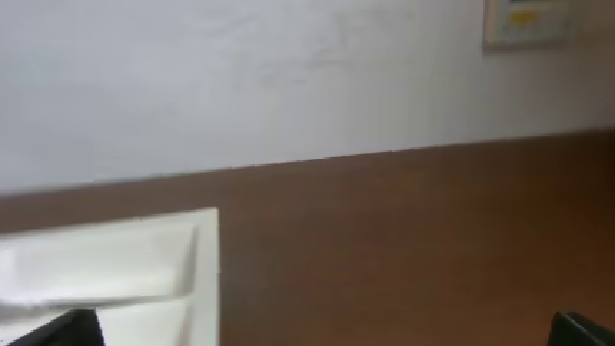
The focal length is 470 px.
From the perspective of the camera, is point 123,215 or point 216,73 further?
point 216,73

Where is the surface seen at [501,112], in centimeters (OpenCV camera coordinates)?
(27.8, -8.7, 65.3)

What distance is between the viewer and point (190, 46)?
0.562m

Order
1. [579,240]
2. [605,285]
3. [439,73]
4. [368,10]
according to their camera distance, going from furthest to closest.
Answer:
[439,73] → [368,10] → [579,240] → [605,285]

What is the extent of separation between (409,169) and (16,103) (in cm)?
49.2

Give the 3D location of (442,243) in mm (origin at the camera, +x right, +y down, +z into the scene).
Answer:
(131, 68, 447)

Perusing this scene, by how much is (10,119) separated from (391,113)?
1.582 feet

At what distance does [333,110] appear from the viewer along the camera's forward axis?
620 mm

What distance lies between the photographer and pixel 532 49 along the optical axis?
620mm

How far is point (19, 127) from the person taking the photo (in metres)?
0.578

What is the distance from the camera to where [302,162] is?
639mm

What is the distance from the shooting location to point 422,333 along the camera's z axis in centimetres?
34.3

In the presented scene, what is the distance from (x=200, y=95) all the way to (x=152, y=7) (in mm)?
116

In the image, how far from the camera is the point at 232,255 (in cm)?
45.0

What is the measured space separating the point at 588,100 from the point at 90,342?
29.35 inches

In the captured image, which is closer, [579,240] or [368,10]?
[579,240]

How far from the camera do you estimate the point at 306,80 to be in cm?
59.8

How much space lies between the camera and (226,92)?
0.591m

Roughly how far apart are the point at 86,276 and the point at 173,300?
13.5 cm

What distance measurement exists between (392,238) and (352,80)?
0.238 m

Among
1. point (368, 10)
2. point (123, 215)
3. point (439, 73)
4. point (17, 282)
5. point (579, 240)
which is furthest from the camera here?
point (439, 73)

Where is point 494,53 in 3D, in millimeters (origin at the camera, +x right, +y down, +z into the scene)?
(253, -162, 615)

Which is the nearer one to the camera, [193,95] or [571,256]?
[571,256]
